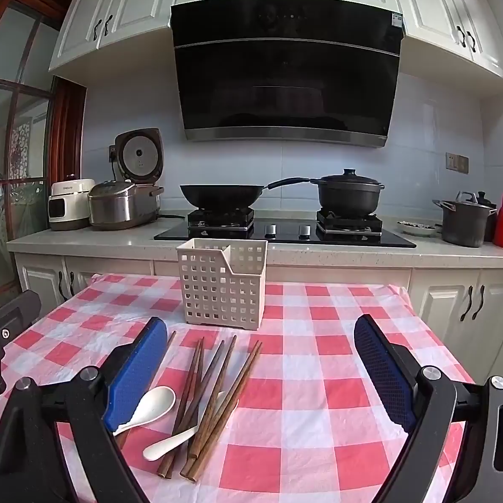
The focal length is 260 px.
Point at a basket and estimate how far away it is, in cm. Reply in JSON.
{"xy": [222, 275], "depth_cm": 43.0}
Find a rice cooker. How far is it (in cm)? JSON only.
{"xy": [67, 203], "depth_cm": 89.1}
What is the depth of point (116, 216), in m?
0.884
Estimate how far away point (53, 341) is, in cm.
34.8
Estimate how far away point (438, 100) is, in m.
1.000
